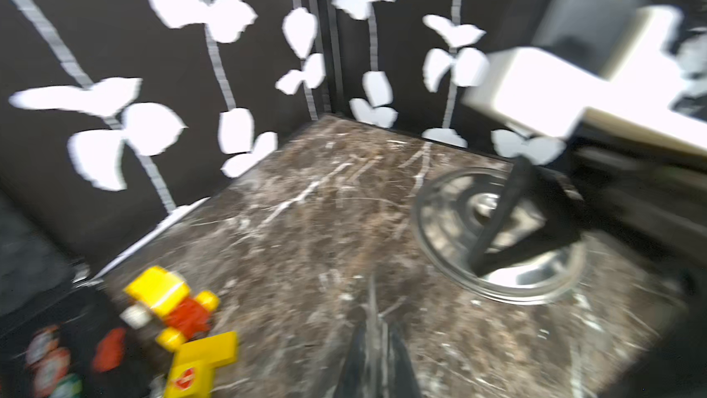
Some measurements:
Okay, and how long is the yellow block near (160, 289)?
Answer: 5.4 cm
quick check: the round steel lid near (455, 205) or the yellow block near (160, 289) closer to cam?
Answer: the yellow block
